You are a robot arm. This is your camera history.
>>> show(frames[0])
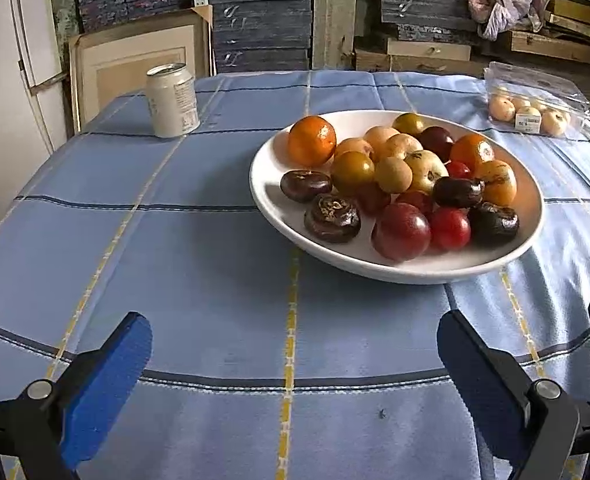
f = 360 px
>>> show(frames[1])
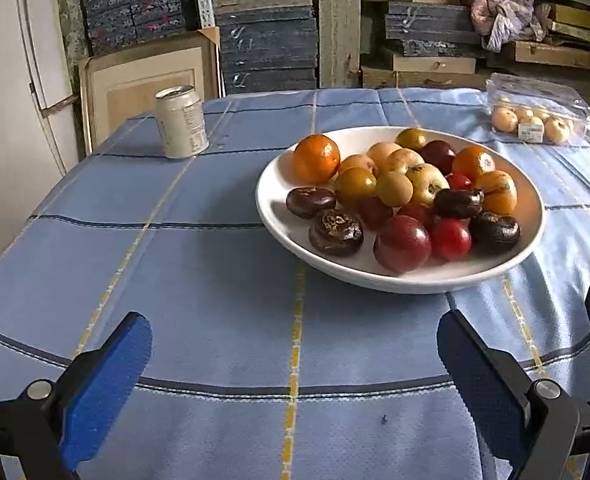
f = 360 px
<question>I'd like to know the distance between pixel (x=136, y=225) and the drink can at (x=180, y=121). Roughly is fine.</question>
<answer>157 mm.</answer>
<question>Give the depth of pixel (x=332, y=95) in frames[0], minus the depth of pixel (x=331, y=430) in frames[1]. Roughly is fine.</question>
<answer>345 mm.</answer>
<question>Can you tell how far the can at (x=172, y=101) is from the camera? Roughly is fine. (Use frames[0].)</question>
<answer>395 mm.</answer>
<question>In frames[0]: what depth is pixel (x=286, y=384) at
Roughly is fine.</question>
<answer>191 mm.</answer>
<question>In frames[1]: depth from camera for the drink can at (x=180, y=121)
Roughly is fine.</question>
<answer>417 mm.</answer>
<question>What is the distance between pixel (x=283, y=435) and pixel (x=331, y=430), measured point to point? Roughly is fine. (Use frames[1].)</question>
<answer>26 mm.</answer>
